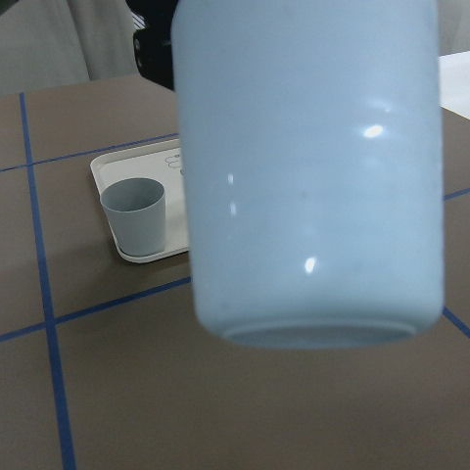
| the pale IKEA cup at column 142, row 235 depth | 548 mm. |
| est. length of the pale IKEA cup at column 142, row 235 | 97 mm. |
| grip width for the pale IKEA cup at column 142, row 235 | 67 mm. |
